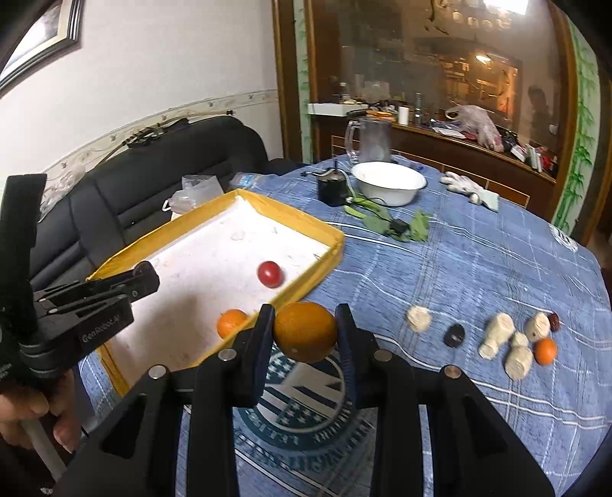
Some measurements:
Operator: Compared to the shiny tomato @ (271, 275), is the white bowl @ (379, 176) more to the left or to the right in this photo?
Robot: right
Operator: Is the white bowl @ (379, 176) farther from the camera or closer to it than the shiny tomato @ (271, 275)?
Robot: farther
Operator: If the robot picked up the shiny tomato @ (271, 275), would it need to carry it left or right to reach the checked blue cloth @ (483, 263)?
Robot: right
Operator: Is the shiny tomato @ (271, 275) too wide for the fingers, given they open to 0.01m? Answer yes or no.
Robot: yes
Operator: The white bowl @ (379, 176) is fixed in place. Closer to the camera or farther from it: which way does the checked blue cloth @ (483, 263) have to go to reach it?
Robot: farther
Operator: On the screen, to get to the white bowl @ (379, 176), which vertical direction does the shiny tomato @ (271, 275) need to take?
Robot: up
